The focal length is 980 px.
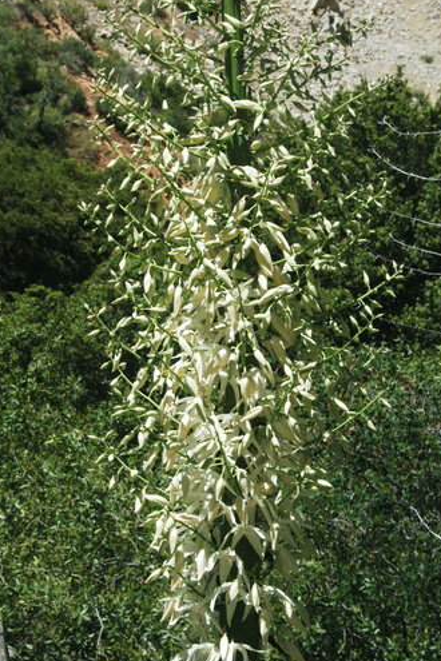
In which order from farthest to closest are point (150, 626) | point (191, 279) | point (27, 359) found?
point (27, 359) > point (150, 626) > point (191, 279)

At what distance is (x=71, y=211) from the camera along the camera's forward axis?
2109 centimetres

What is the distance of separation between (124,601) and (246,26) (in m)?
4.32

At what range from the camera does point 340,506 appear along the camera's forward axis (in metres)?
7.55

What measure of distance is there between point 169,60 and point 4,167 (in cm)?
2007

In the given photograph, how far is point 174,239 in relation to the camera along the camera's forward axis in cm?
291

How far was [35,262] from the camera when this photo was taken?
67.5ft

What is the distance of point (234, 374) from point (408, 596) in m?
4.20

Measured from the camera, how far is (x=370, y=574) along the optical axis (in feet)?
21.7

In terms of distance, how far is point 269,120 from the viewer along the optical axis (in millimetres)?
3035

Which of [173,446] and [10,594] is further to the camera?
[10,594]

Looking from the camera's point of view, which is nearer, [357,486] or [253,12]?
[253,12]

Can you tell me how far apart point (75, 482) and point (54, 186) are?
1460 cm

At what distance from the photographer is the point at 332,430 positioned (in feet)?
9.89

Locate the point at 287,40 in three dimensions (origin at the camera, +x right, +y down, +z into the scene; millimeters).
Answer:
(235, -1008, 3374)

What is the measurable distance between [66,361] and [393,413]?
20.0 feet

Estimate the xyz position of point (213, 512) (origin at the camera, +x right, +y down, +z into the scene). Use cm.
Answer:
(-2, 50, 271)

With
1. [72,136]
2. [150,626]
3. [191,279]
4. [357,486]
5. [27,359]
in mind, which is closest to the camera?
[191,279]

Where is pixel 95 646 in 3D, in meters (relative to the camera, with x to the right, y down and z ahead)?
(-0.80, 2.02, 6.38)

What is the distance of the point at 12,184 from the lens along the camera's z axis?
69.6ft

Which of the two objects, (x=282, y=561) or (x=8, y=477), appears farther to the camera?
(x=8, y=477)

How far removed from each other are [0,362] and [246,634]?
10252mm

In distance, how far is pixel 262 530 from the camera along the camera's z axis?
112 inches
